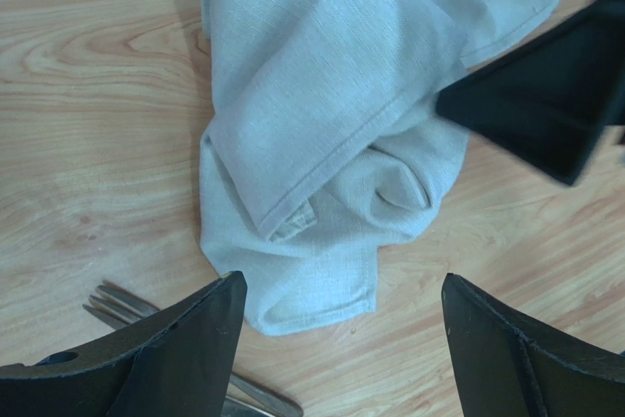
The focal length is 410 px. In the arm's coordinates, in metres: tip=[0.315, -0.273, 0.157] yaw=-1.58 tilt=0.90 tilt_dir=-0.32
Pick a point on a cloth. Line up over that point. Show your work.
Cloth: at (332, 155)
Where the gripper would land: (277, 255)
Offset right in the image ≈ 0.020 m
Offset up in the image ≈ 0.058 m
Image right, in the arm's axes = (cos(yaw), sin(yaw)) = (cos(-1.58), sin(-1.58)) = (-0.009, -1.000)
Image up, in the arm's axes = (-sin(yaw), cos(yaw)) = (1.000, -0.009)
Move = offset right × image right + offset up × image up = 0.020 × (-0.009, -1.000) + 0.058 × (1.000, -0.009) = (0.058, -0.021) m
New position = tip + move = (0.315, -0.273) + (0.058, -0.021) = (0.373, -0.294) m
Distance to move = √(0.058² + (-0.021)²) = 0.062 m
Already lined up (within 0.02 m)? 0.062 ≥ 0.02, so no
